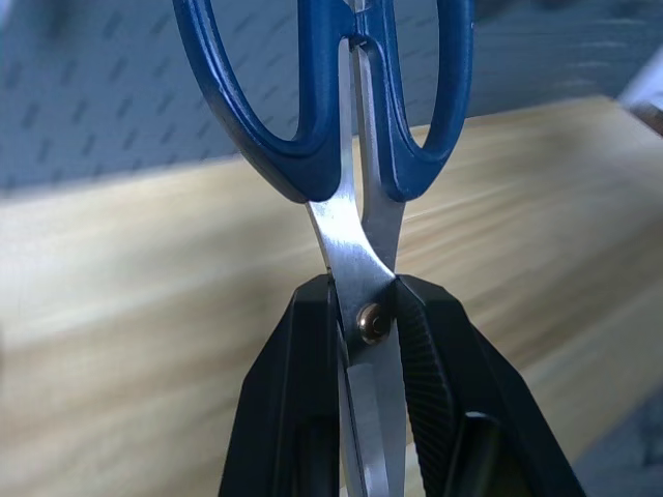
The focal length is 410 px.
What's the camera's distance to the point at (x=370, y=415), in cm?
Depth: 10 cm.
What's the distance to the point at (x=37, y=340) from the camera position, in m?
Somewhere near 0.21 m.
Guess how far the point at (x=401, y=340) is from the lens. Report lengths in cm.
Close to 9 cm.
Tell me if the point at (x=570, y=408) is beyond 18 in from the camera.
no
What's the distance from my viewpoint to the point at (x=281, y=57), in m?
0.26 m, roughly.
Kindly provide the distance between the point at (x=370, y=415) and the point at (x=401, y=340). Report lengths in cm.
Roughly 2 cm.
